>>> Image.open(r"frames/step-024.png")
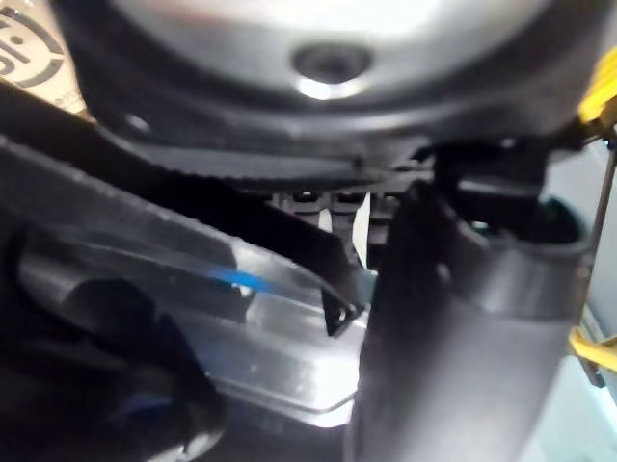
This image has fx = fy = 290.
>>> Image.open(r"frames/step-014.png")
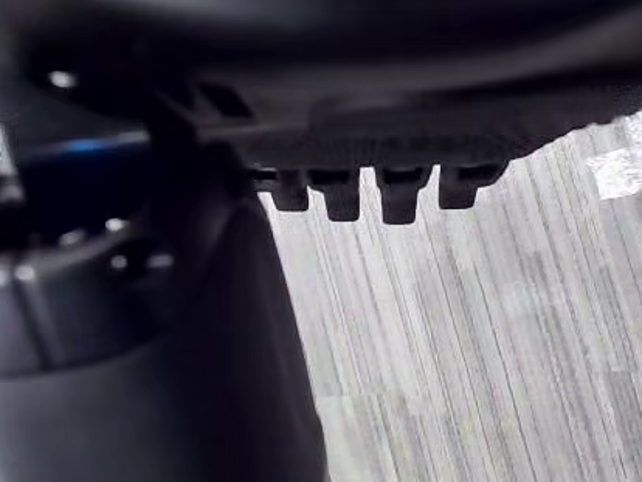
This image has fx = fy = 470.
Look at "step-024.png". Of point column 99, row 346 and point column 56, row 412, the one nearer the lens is point column 56, row 412.
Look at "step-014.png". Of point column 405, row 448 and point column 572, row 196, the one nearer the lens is point column 572, row 196.
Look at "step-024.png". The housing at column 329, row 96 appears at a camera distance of four centimetres.
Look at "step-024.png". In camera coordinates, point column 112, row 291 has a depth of twelve centimetres.
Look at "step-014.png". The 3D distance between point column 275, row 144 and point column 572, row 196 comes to sixty-six centimetres.
